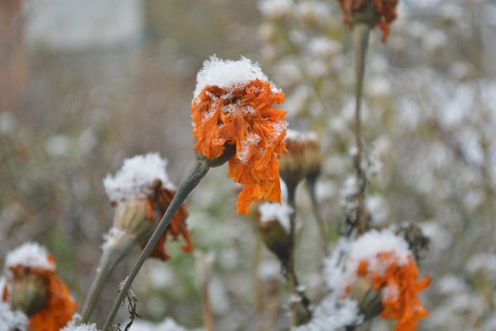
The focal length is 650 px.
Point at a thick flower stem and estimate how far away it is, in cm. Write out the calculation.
Pixel: (359, 71)
Endpoints: (359, 23), (359, 232)
Apparent size = 232 - 23 = 209 px
Physical size: about 7.5 cm
Distance = focal length * physical size / apparent size = 650 * 7.5 / 209 = 23.3 cm
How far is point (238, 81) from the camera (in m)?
0.174
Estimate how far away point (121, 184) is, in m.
0.211
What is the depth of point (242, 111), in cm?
17.2
